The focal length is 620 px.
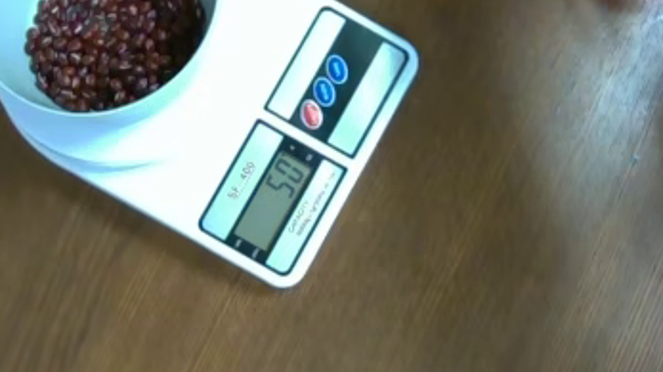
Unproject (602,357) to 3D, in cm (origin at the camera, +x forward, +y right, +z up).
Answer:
(34.4, 14.2, -9.2)

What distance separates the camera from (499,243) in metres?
0.35

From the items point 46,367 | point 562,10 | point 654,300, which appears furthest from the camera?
point 562,10

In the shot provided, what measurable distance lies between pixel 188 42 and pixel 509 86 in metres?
0.18

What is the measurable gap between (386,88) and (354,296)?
4.54 inches

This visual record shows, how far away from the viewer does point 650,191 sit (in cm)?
36.7

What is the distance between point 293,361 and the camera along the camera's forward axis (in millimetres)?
331

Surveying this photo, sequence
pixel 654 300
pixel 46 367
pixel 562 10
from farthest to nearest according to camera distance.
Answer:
1. pixel 562 10
2. pixel 654 300
3. pixel 46 367

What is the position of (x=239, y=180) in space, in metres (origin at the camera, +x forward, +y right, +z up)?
(0.331, -0.050, 0.003)

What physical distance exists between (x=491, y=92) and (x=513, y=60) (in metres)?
0.02

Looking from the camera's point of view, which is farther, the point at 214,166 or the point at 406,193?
the point at 406,193

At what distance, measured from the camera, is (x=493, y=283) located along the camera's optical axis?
1.145 feet

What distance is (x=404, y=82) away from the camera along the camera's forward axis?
356 mm

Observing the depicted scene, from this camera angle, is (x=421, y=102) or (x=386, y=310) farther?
(x=421, y=102)

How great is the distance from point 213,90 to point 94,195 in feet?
0.31

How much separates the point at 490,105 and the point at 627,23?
9.3 cm

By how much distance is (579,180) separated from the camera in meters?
0.36

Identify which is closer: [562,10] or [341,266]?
[341,266]

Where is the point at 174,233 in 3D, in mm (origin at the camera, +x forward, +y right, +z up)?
(343, -89, -27)

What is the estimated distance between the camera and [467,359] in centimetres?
33.9

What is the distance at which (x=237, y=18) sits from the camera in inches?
13.58

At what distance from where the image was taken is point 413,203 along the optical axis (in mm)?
356

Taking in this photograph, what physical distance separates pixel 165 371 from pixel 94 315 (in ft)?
0.17
